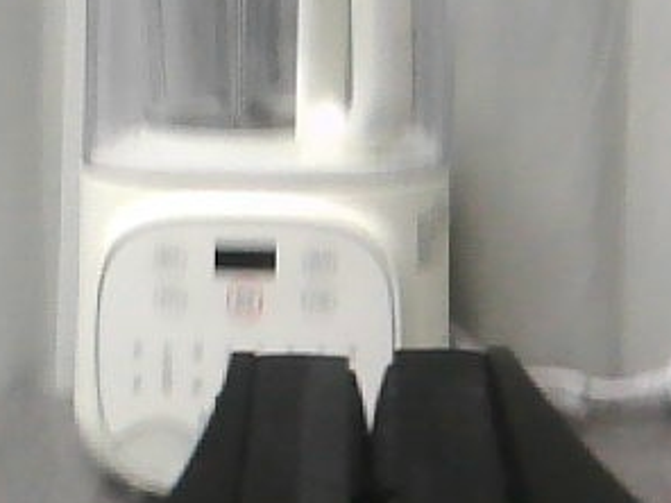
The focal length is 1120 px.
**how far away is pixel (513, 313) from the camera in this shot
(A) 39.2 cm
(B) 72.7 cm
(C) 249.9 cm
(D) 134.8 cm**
B

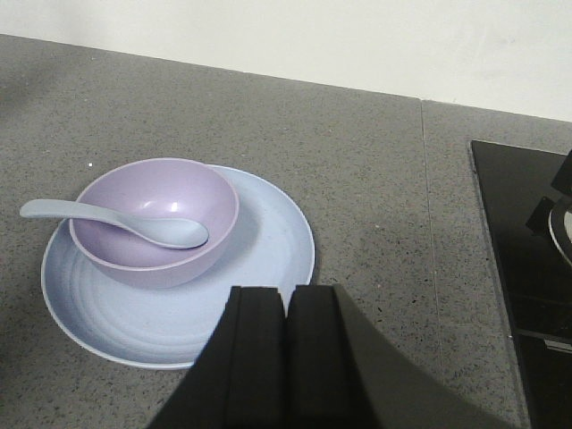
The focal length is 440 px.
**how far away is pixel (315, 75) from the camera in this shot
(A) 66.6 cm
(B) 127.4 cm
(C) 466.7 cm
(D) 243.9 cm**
A

